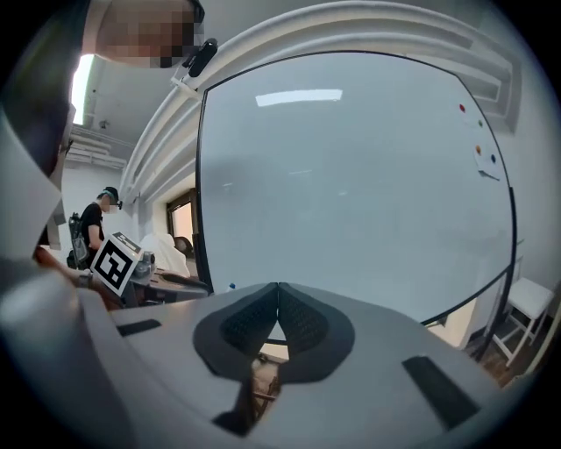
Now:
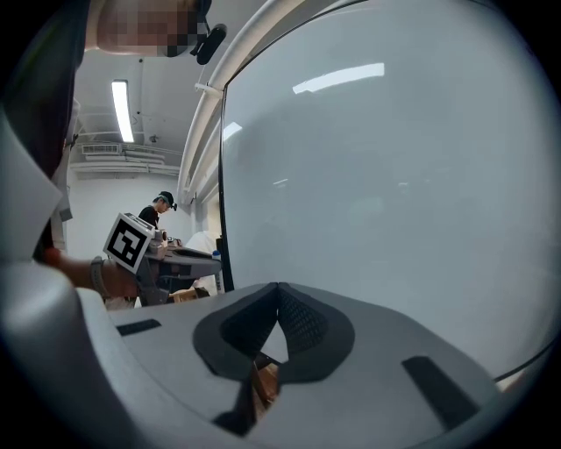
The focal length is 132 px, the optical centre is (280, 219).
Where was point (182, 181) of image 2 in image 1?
[128, 177]
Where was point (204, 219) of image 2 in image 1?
[148, 221]
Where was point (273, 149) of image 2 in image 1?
[250, 163]
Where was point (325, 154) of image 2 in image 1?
[288, 173]
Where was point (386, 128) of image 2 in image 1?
[325, 162]
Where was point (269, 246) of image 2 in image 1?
[246, 234]
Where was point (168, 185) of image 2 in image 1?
[110, 180]
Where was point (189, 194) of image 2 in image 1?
[133, 191]
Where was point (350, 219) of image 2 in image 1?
[301, 213]
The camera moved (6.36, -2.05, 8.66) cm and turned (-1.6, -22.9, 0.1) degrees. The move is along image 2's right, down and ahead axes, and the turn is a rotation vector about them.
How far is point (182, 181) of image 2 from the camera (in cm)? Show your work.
Same point in image 1: (128, 177)
Lens distortion: too large to triangulate
Depth ~ 177.3 cm
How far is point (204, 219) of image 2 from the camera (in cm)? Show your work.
Same point in image 1: (148, 221)
Lens distortion: too large to triangulate
Depth ~ 240.9 cm
